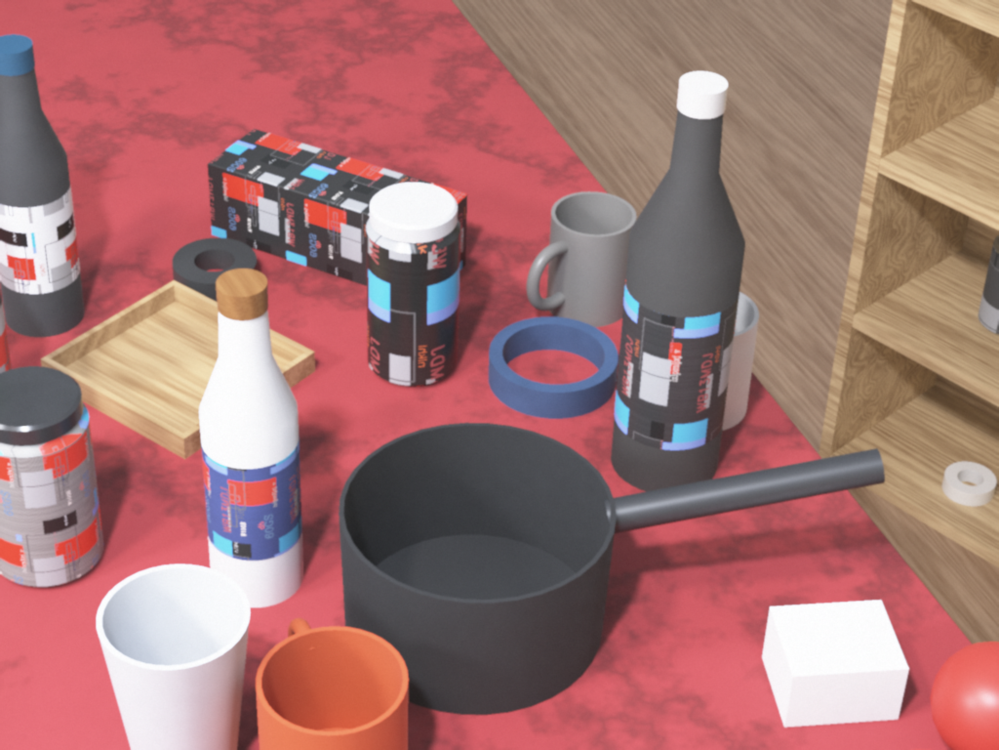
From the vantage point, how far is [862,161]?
3.10 metres

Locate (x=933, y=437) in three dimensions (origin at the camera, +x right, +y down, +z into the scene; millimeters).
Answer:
(550, 79, 2517)

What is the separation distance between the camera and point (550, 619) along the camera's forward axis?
3.849ft

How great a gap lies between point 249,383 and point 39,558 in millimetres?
198

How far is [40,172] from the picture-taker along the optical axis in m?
1.43

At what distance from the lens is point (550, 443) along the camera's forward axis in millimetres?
1272

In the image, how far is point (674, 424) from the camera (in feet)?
4.40

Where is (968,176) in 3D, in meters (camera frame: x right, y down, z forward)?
(0.520, -0.220, 2.203)

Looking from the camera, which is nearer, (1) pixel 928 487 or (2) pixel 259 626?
(2) pixel 259 626

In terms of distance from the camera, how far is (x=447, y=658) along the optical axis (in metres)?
1.18

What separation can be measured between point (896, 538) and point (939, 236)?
0.37m

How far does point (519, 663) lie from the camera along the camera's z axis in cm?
118.4

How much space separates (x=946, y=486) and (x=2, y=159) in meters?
1.38

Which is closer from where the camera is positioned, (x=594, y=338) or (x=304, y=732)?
(x=304, y=732)

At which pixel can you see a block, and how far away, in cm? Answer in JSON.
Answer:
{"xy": [834, 663], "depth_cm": 118.7}

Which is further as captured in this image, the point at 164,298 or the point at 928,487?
the point at 928,487

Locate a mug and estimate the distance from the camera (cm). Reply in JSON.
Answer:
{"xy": [332, 691], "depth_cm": 117.0}

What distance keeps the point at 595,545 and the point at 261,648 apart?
22.1cm

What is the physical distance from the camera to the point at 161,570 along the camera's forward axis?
1.13m
